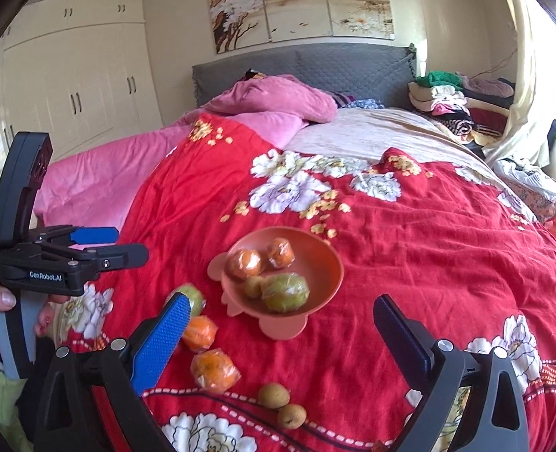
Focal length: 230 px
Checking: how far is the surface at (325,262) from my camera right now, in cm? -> 27.4
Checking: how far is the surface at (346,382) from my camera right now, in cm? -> 16.1
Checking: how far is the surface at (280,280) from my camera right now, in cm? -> 23.5
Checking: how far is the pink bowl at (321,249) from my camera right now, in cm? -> 28.7
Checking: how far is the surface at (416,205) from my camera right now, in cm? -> 36.1
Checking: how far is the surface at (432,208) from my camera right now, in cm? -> 34.7
